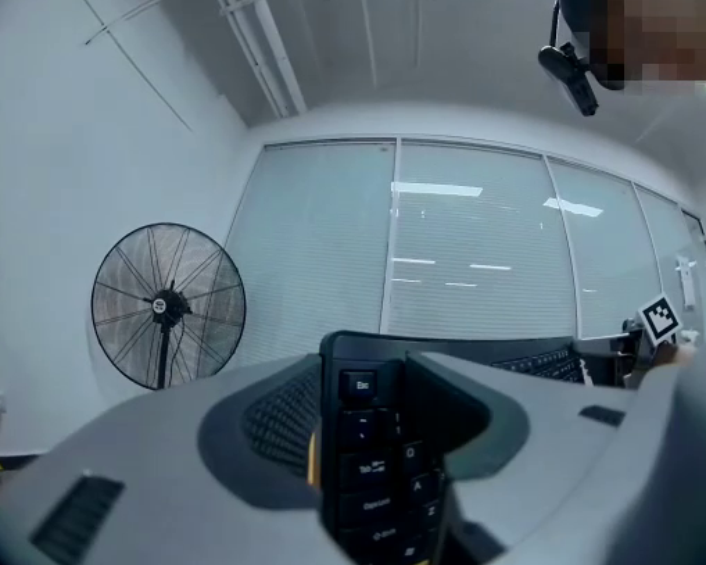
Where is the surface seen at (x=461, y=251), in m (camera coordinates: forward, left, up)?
(0.999, -0.564, 0.150)

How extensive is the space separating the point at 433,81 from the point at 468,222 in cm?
143.5

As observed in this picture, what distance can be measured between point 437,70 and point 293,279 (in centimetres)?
224.0

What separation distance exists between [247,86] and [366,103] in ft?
3.701

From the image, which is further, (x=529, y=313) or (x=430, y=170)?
(x=430, y=170)

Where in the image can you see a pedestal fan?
(169,304)

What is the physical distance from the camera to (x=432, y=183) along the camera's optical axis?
1097 mm

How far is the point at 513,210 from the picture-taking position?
976mm

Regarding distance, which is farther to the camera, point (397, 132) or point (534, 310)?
point (397, 132)

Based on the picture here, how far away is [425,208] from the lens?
107.6 centimetres

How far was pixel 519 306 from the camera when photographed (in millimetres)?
891

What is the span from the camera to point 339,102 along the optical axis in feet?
4.435

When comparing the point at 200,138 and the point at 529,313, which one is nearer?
the point at 529,313

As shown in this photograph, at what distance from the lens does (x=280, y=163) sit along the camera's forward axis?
1.325 meters

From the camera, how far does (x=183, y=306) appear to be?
2.815 ft

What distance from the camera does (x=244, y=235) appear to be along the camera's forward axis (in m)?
1.246

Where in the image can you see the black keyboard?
(365,494)

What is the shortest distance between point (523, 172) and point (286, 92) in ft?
6.118

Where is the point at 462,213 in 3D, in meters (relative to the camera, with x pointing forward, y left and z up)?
(1.033, -0.614, 0.378)
